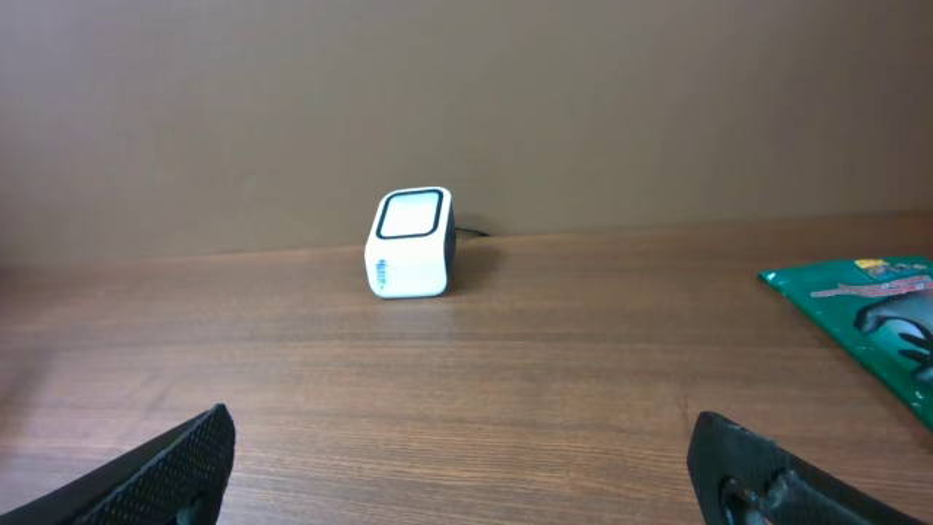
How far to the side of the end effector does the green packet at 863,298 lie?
32.5 cm to the right.
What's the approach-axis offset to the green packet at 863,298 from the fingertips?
26.5 cm.
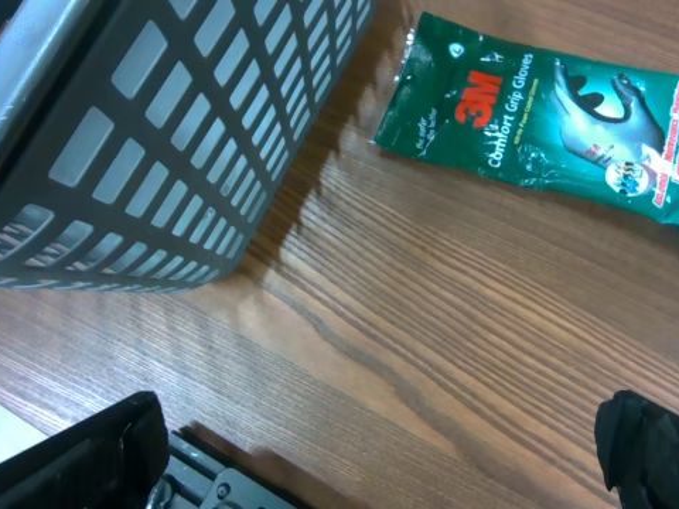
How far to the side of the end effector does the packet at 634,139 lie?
20.0 cm to the right.
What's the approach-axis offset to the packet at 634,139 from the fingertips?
30.5 cm.
